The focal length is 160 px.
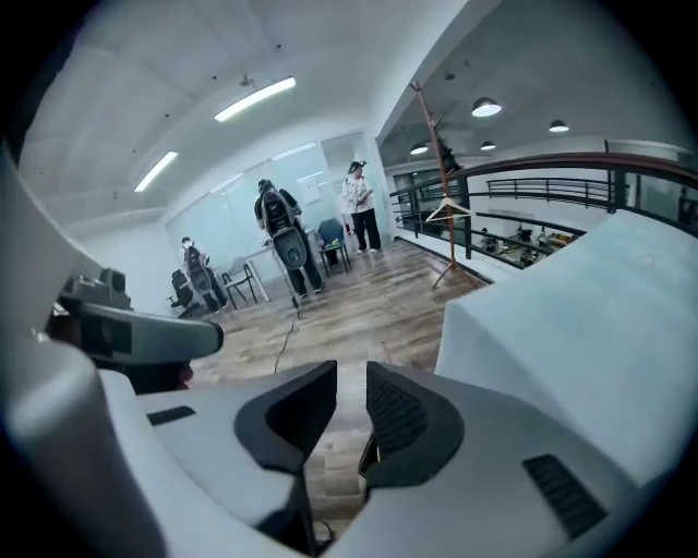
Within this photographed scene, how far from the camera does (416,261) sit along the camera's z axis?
82.62 inches

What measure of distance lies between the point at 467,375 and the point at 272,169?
3.786 metres

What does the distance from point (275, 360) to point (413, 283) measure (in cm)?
144.8

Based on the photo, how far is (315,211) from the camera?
10.052 feet

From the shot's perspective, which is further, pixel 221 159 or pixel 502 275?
pixel 221 159

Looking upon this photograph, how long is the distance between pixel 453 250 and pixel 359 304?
982 millimetres

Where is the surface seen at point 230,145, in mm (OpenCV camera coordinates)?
(-2436, -2734, 2319)

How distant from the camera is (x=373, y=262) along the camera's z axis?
2496 mm

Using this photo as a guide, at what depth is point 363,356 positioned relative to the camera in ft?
3.288

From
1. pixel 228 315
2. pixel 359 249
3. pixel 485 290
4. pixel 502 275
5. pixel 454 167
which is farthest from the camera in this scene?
pixel 359 249

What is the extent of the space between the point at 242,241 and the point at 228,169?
1.554 meters

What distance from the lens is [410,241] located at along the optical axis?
108.69 inches

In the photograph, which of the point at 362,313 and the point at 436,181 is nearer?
the point at 362,313

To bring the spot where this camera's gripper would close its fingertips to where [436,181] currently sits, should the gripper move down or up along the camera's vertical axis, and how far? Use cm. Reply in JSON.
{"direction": "up", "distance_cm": 120.1}

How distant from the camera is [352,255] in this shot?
312.2 centimetres

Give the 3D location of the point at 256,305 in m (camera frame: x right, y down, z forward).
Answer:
(-1.438, 0.384, 2.299)

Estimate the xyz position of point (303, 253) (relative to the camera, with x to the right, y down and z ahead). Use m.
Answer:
(-0.518, -0.297, 1.747)

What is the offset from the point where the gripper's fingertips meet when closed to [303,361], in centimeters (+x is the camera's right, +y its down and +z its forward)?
(-34.0, 53.7, 100.3)

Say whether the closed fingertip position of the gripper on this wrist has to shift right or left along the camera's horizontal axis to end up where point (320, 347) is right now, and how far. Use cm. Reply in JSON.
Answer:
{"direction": "left", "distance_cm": 23.1}

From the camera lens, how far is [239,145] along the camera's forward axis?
235.7 centimetres

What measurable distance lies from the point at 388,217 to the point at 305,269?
2.156 metres

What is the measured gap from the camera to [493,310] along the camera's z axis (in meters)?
0.113

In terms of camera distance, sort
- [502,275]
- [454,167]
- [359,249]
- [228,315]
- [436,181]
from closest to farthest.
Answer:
[454,167]
[502,275]
[436,181]
[228,315]
[359,249]

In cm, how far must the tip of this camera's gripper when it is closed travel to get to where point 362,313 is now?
134.6

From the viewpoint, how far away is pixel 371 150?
2714 millimetres

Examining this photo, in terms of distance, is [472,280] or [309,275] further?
[309,275]

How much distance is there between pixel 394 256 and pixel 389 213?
126.9 cm
